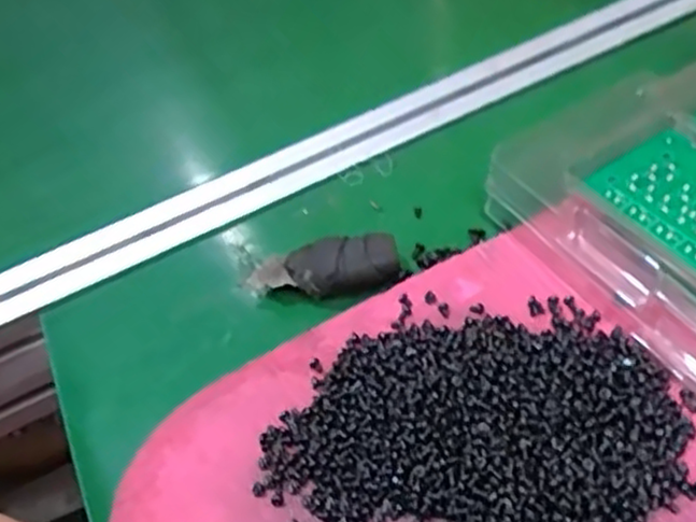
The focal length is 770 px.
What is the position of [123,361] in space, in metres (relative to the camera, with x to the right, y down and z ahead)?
(-0.112, 0.050, 0.380)

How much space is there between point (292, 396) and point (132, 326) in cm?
10.6

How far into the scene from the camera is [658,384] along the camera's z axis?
1.016 ft

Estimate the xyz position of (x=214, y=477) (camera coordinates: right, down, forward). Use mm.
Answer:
(-55, 89, 317)

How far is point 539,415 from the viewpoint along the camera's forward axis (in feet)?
0.97

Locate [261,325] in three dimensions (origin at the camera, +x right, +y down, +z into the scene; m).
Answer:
(-0.043, 0.032, 0.387)

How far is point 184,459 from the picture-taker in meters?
0.33

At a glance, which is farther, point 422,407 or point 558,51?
point 558,51

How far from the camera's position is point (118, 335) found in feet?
1.28

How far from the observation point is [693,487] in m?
0.28

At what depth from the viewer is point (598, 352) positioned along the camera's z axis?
1.046ft

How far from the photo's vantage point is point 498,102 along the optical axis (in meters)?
0.47

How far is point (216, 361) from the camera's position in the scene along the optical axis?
1.249 feet

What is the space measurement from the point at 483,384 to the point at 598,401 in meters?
0.04

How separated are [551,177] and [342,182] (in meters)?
0.11

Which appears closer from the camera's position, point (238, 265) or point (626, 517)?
point (626, 517)

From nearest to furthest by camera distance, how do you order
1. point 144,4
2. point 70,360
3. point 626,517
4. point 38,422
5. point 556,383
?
point 626,517
point 556,383
point 70,360
point 38,422
point 144,4

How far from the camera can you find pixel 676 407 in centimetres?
30.3

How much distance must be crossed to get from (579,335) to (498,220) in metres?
0.09

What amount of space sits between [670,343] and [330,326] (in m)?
0.15

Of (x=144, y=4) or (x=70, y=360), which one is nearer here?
(x=70, y=360)

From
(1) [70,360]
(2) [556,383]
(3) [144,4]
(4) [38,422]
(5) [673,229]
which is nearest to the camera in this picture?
(2) [556,383]

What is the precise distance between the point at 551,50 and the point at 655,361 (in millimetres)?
244
